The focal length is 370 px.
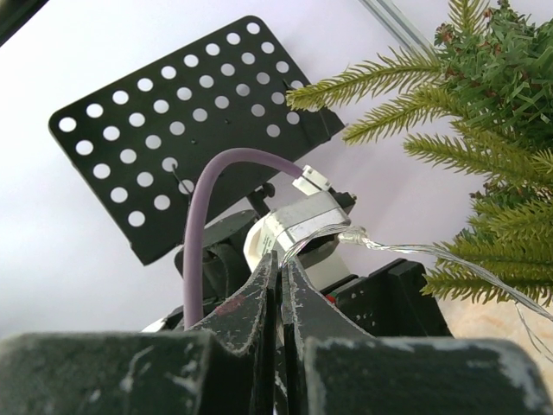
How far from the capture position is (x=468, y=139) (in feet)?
0.605

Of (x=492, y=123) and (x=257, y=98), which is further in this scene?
(x=257, y=98)

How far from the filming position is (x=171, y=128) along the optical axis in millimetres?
590

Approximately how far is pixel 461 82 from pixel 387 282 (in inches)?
4.62

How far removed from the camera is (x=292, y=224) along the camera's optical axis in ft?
0.615

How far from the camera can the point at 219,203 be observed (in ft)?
1.887

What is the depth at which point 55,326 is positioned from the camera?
2.290 feet

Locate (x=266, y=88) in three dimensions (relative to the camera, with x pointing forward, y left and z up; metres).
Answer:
(0.638, 0.017, 0.202)

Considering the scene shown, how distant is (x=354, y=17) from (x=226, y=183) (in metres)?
0.444

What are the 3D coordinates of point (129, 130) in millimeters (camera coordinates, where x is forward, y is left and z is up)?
(573, 223, 117)

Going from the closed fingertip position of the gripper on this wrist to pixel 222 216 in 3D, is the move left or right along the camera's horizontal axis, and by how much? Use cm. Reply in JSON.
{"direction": "left", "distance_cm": 8.5}

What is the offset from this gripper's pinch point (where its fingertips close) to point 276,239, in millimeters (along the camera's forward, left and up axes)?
(45, 2, 5)

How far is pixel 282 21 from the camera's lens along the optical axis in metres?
0.725

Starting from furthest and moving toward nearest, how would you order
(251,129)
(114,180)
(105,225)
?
(105,225), (251,129), (114,180)

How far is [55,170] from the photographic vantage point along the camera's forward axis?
0.687m

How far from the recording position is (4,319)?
0.688m

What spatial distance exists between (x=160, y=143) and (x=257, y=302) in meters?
0.531

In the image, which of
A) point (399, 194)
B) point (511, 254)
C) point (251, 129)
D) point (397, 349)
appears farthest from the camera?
point (399, 194)

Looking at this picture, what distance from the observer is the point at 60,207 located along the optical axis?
2.267 feet

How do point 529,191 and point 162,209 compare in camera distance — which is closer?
point 529,191

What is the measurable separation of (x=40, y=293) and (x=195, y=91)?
0.465 m

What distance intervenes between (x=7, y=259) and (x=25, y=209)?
9.6cm

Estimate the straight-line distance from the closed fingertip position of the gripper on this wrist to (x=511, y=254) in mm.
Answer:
110

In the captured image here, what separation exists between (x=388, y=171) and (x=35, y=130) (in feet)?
2.197

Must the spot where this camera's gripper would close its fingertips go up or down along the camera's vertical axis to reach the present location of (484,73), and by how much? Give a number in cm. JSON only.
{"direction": "up", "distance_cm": 8.4}

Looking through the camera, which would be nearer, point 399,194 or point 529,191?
point 529,191

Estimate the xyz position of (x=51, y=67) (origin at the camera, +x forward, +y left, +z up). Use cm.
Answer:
(68.0, 40.3, 25.1)
